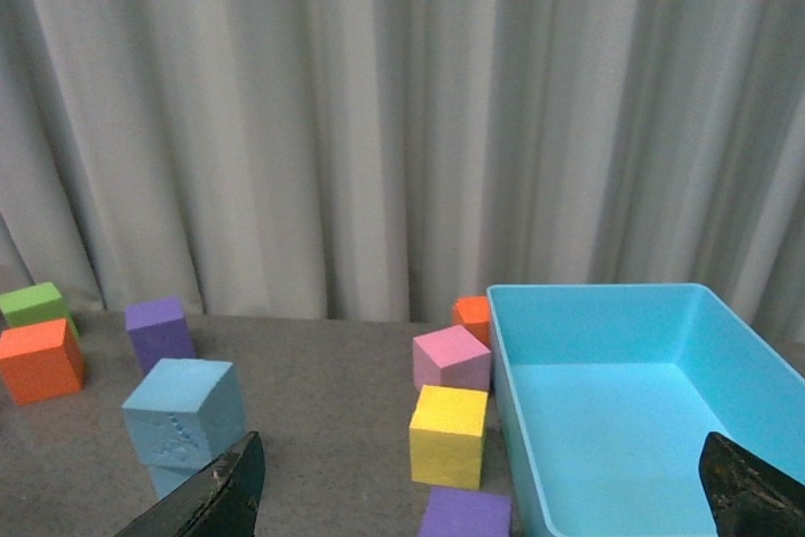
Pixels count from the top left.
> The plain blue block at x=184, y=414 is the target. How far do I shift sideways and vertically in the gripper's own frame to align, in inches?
Left: 7.0 in and down: 6.6 in.
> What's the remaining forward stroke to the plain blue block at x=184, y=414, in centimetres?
21.3 cm.
